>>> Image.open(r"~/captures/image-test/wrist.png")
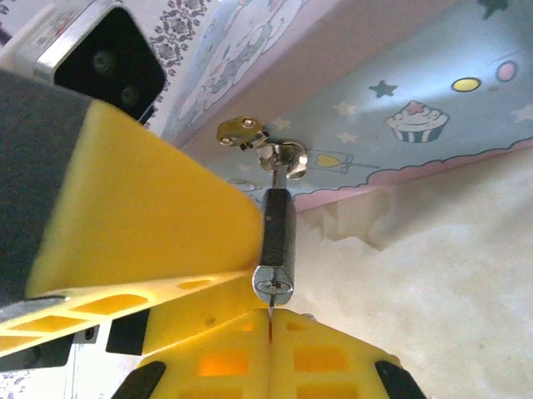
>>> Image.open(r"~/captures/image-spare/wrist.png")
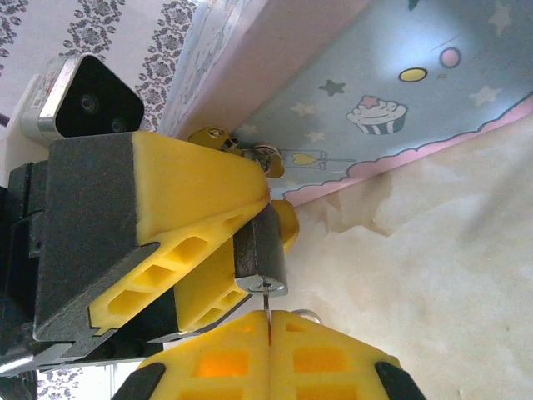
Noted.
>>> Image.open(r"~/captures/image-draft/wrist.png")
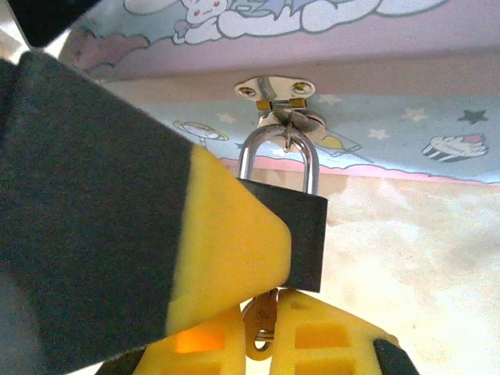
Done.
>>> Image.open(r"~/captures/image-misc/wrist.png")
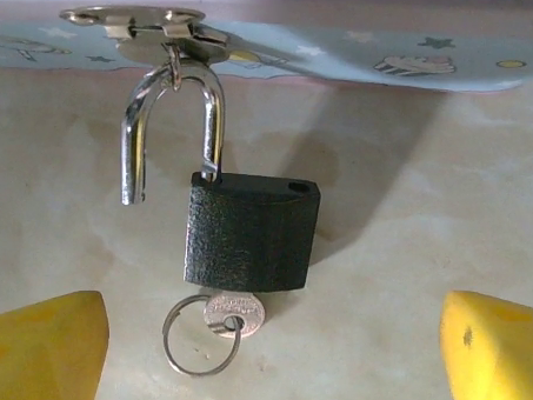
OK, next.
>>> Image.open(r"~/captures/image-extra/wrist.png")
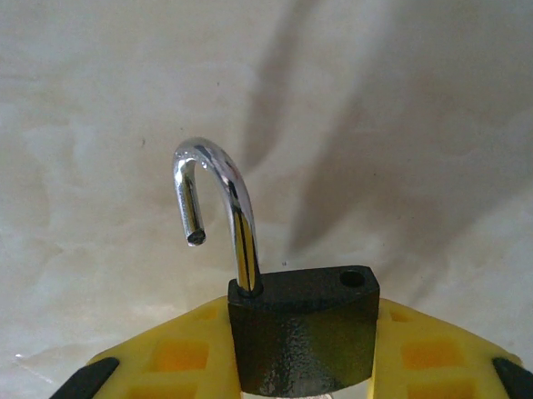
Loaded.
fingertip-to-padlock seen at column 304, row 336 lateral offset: 0.2 cm right
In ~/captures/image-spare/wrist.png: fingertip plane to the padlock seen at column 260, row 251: 1.5 cm
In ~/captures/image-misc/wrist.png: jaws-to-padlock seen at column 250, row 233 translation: 0.5 cm left, 0.4 cm up, 2.1 cm forward
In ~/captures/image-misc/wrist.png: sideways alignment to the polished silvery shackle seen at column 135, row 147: 2.7 cm left
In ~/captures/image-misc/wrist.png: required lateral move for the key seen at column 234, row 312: left
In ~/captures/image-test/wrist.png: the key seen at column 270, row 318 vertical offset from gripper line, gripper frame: 0.9 cm up
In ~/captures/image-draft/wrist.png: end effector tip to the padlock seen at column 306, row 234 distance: 2.8 cm
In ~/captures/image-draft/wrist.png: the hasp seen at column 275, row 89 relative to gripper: 0.7 cm right, 6.0 cm up, 2.4 cm forward
